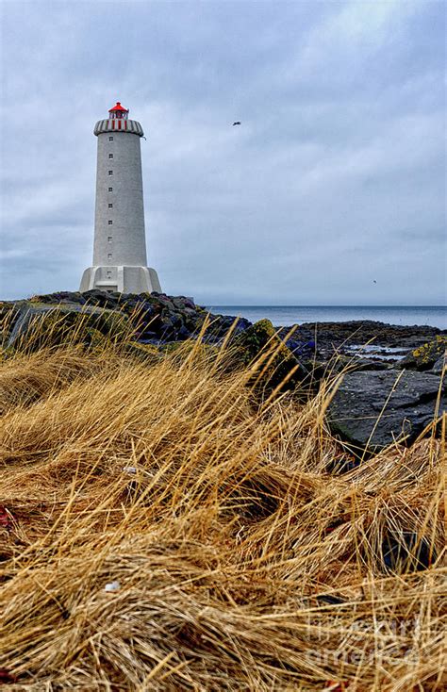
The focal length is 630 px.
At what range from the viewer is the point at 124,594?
1672 mm

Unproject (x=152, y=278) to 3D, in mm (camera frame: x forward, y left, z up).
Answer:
(24016, 2735, 2590)

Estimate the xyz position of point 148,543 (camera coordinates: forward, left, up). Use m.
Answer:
(1.91, 0.23, -0.60)

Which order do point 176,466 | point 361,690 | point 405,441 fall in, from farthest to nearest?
1. point 405,441
2. point 176,466
3. point 361,690

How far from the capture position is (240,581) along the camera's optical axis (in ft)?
6.43

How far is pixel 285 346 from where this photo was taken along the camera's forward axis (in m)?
4.96

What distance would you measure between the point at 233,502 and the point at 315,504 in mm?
369

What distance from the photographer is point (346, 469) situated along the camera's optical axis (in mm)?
3625

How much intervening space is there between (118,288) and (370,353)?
973cm

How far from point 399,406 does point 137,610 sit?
9.76 feet

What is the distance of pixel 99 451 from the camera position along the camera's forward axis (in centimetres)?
306

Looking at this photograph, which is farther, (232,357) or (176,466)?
(232,357)

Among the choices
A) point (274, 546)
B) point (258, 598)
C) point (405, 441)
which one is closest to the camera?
point (258, 598)

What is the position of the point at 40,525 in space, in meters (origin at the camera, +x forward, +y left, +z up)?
(2.59, 0.76, -0.74)

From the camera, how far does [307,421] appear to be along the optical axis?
3977mm

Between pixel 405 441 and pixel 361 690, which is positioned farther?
pixel 405 441

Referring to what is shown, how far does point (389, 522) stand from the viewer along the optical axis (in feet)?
8.21

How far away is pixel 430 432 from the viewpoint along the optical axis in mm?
4109

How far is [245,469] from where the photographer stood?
2.48 m

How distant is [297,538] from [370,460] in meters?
0.97

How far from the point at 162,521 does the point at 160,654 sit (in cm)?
78

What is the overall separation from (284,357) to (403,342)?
70.5ft
